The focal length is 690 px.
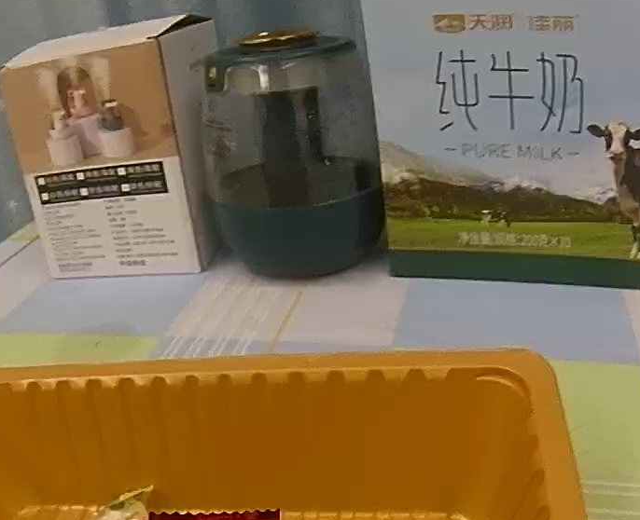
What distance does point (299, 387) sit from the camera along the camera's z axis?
26.7cm

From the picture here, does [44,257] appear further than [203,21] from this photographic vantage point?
Yes

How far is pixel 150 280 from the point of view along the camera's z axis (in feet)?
1.701

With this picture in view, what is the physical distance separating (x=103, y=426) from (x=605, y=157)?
1.083ft

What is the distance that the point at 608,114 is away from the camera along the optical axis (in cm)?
39.8

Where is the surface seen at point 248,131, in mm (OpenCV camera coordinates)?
(-44, -84, 446)

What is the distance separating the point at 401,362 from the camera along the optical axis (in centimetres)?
26.2

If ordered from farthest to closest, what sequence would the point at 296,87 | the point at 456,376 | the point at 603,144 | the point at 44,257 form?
the point at 44,257 → the point at 296,87 → the point at 603,144 → the point at 456,376

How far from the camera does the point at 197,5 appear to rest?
0.648m

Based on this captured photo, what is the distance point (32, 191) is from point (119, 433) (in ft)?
0.971

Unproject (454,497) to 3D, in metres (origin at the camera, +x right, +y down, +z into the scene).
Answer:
(0.056, 0.094, 0.269)

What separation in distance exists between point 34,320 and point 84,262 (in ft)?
0.224

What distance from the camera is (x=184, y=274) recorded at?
0.517 metres

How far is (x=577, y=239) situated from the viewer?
43.5 cm

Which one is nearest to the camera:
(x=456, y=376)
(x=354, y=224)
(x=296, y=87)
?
(x=456, y=376)

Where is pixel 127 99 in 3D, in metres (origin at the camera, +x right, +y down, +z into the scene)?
(-0.129, -0.117, 0.468)

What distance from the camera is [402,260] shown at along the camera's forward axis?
1.542 ft

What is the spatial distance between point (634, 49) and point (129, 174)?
0.349 metres

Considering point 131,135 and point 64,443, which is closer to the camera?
point 64,443

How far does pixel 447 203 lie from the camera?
448 millimetres

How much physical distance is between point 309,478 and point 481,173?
0.788 ft

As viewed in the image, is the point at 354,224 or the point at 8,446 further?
the point at 354,224

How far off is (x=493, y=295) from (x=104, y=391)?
0.860ft
